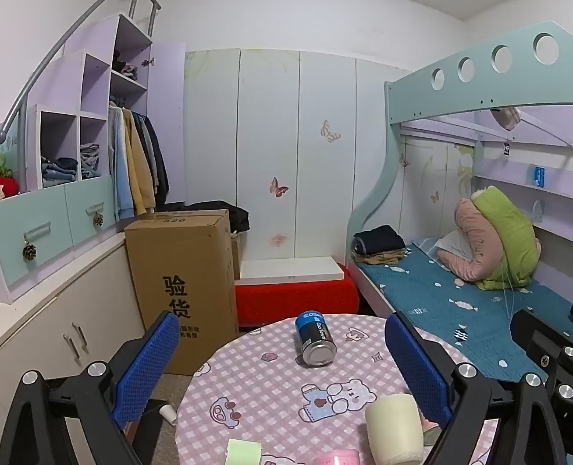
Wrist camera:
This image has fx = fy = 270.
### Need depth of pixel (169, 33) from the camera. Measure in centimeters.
135.5 cm.

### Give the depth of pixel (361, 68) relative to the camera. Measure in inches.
62.2 in.

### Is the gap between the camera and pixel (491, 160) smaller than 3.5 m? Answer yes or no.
Yes.

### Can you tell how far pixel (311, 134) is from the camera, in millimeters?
1679 mm.

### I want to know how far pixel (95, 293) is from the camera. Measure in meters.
0.787 m.

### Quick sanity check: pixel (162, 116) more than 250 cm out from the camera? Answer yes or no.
No.

